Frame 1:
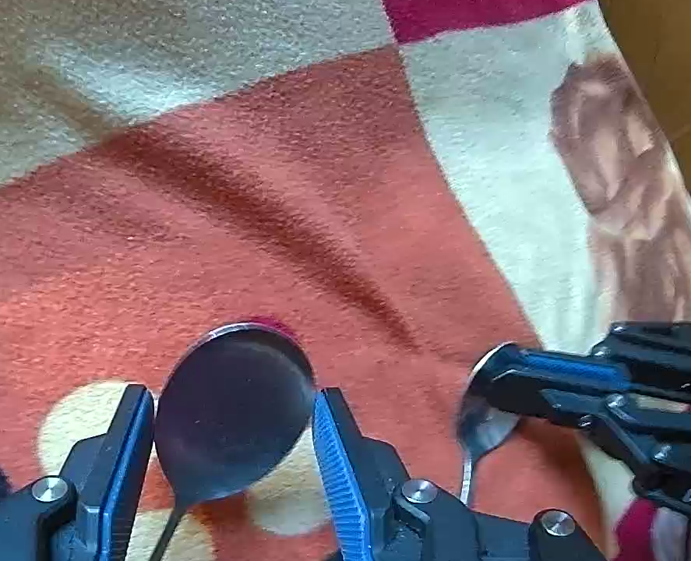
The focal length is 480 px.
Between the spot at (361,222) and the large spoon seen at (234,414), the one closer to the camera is the large spoon seen at (234,414).
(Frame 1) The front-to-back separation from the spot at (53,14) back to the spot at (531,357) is 5 centimetres.
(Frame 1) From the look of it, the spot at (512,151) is 21 centimetres from the camera.
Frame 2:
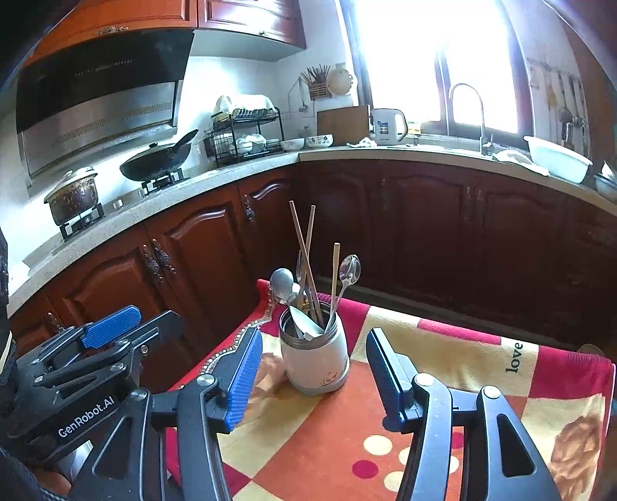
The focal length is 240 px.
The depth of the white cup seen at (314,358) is 31 centimetres.
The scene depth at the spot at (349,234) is 116 centimetres.
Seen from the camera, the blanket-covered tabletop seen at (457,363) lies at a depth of 32 centimetres.
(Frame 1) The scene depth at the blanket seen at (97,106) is 13 centimetres.
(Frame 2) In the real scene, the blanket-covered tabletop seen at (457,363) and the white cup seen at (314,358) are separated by 24 centimetres, point to point.
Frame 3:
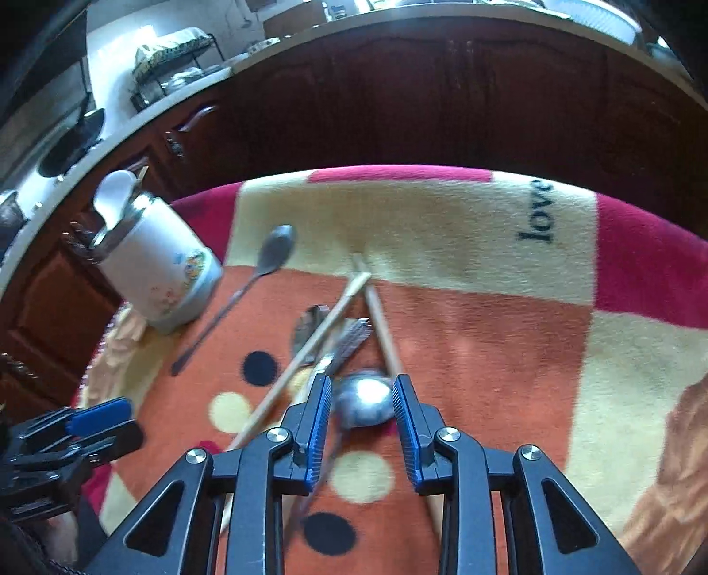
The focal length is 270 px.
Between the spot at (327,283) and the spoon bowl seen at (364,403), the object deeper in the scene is the spot at (327,283).
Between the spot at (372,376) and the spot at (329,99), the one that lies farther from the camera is the spot at (329,99).
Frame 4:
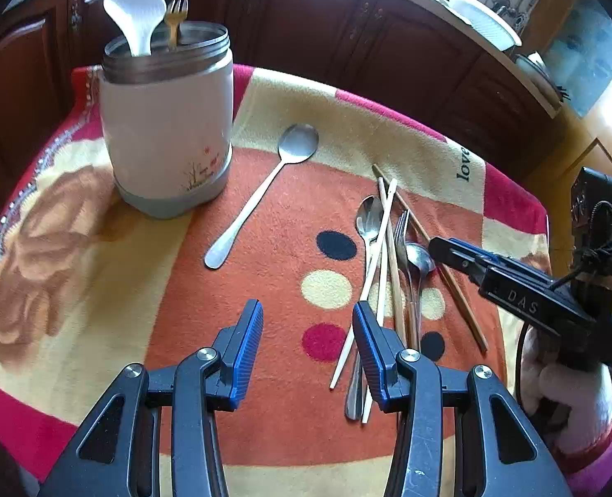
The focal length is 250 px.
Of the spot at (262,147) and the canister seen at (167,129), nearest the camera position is the canister seen at (167,129).
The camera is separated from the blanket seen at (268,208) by 21 centimetres.
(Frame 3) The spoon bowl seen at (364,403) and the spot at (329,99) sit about 95 centimetres from each other.
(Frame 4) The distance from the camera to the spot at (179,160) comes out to 14 centimetres.
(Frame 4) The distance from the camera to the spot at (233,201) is 21 centimetres.
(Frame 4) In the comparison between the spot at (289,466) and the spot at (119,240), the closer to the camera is the spot at (289,466).
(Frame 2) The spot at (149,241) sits 62 centimetres from the camera.
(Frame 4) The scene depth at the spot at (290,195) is 22 centimetres.
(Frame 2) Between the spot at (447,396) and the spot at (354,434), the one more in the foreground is the spot at (447,396).
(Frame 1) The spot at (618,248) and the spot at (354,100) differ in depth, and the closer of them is the spot at (354,100).
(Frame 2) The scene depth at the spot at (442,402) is 6 centimetres.
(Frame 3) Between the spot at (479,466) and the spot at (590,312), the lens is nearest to the spot at (479,466).
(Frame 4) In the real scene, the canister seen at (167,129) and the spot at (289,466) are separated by 22 centimetres, point to point.
